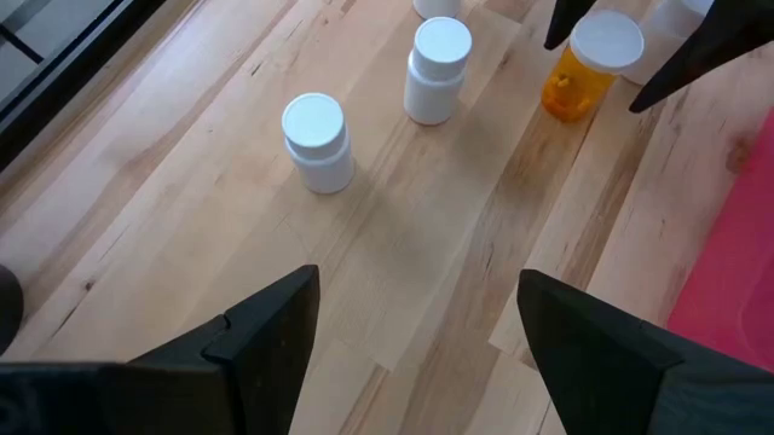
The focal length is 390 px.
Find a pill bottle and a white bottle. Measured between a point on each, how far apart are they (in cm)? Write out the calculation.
Pill bottle: at (602, 50), depth ≈ 24.6 cm
White bottle: at (442, 40), depth ≈ 24.0 cm
Offset across the image ≈ 10.3 cm
Depth offset = 24.6 − 24.0 = 0.6 cm
Straight-line distance = √(offset across the image² + depth offset²) = √(10.3² + 0.6²) = 10.3 cm
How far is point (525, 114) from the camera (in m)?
0.31
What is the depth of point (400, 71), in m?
0.32
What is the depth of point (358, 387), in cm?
24.6
